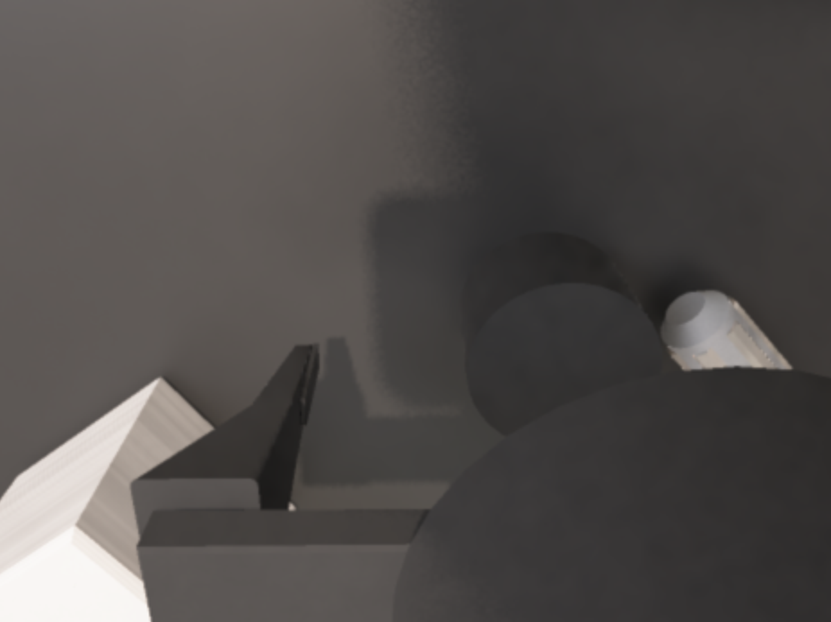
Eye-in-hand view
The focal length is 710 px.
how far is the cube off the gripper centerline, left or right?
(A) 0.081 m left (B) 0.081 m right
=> (A)
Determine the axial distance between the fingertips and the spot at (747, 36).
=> 0.020 m
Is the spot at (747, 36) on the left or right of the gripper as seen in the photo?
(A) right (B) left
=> (A)
